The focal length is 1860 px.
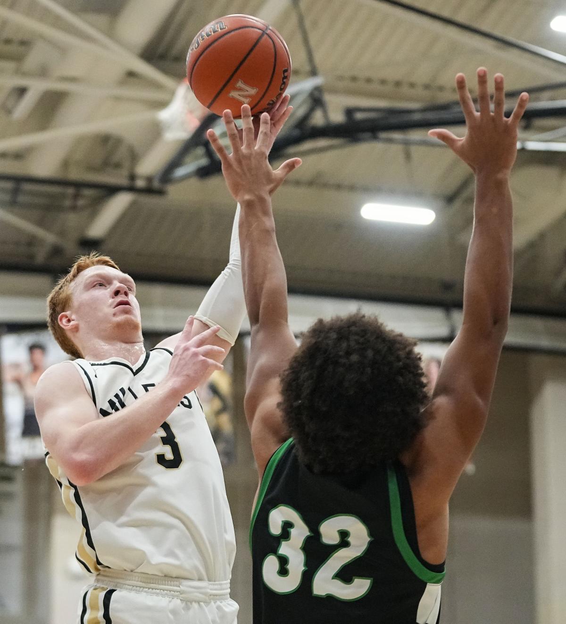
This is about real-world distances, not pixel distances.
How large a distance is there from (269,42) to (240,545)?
1480 cm

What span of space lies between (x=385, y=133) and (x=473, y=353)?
17.6 m

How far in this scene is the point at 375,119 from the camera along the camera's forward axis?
53.5ft

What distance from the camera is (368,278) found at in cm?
2477

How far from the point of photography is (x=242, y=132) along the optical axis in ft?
16.9

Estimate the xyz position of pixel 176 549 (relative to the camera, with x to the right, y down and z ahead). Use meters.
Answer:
(-0.29, 0.66, 5.15)

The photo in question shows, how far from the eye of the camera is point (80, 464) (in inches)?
194

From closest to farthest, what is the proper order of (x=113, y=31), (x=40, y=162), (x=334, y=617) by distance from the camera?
(x=334, y=617)
(x=113, y=31)
(x=40, y=162)

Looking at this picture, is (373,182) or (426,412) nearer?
(426,412)

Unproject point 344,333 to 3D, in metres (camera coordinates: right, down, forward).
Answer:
(0.13, 0.05, 3.89)

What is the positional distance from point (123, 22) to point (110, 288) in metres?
10.5

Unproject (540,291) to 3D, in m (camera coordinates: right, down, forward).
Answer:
(3.45, -0.27, 24.89)

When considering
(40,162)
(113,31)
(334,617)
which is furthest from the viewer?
(40,162)

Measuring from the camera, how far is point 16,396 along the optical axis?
20961 millimetres

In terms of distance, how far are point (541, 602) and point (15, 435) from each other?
21.6 ft

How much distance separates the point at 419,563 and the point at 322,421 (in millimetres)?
347

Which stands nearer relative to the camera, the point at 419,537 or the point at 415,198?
the point at 419,537

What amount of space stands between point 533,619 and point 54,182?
7.73m

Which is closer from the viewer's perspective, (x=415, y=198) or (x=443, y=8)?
(x=443, y=8)

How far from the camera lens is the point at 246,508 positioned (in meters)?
20.9

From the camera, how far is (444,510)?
3.76 m

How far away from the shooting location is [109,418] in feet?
16.4

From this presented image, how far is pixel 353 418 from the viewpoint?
148 inches
